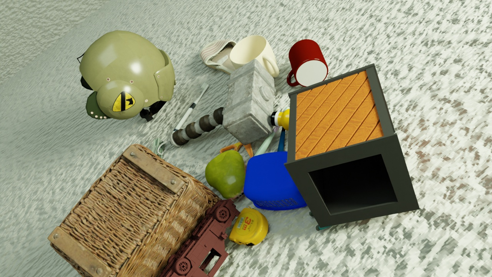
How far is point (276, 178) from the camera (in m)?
0.588
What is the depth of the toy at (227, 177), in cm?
69.7
